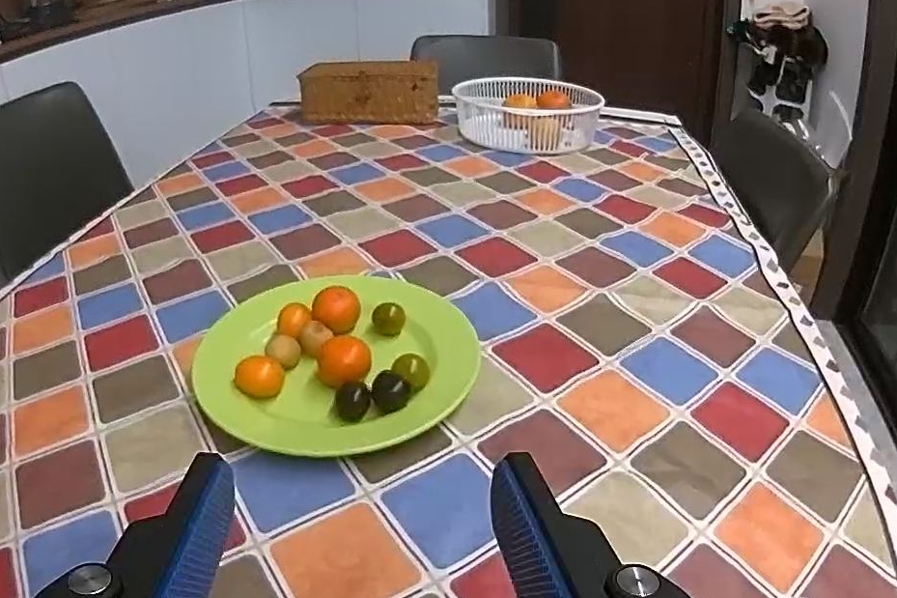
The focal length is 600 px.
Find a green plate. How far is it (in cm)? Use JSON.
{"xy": [296, 421], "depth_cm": 41.2}
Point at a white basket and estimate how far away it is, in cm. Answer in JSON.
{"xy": [511, 128], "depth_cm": 86.6}
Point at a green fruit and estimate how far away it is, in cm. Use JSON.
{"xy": [414, 369], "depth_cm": 42.2}
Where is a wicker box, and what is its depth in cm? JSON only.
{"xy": [334, 90], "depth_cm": 105.6}
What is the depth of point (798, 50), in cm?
150.3
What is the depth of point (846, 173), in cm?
143.9
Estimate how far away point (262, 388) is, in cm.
42.5
